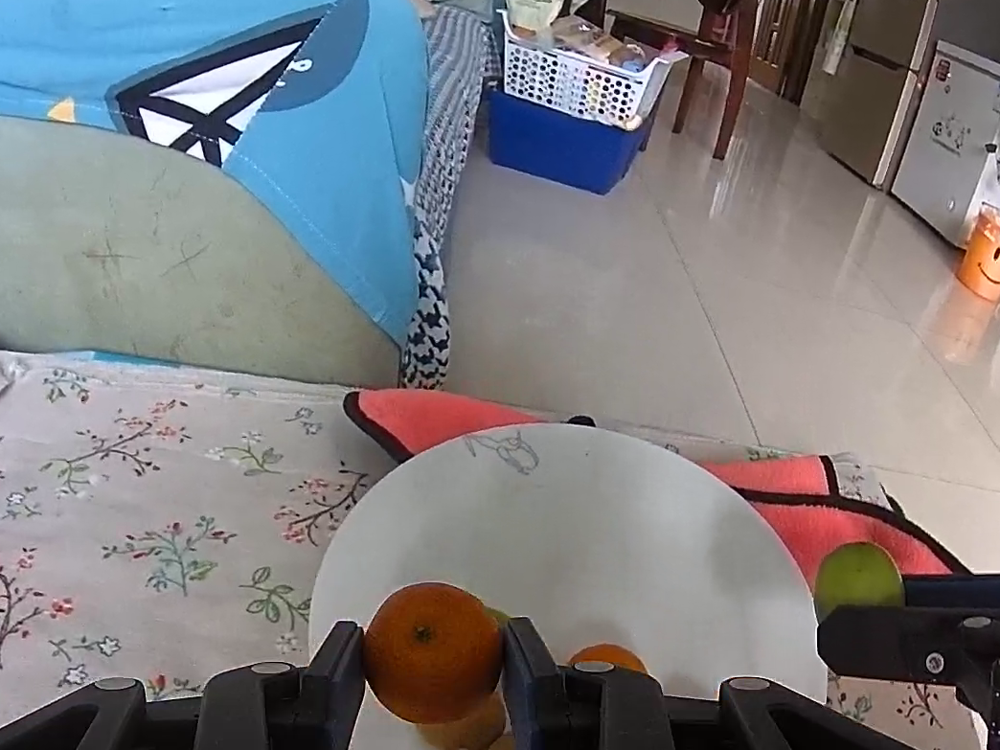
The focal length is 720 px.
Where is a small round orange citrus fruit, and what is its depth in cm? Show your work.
Location: (429, 644)
Edges: (432, 582), (432, 723)
Size in pixels = 723 - 582 = 141 px
True size ~ 2.9 cm
Distance from the camera = focal length * true size / size in pixels = 720 * 2.9 / 141 = 14.8 cm
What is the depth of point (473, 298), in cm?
116.1
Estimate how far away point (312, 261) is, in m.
0.358
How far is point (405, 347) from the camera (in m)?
0.427
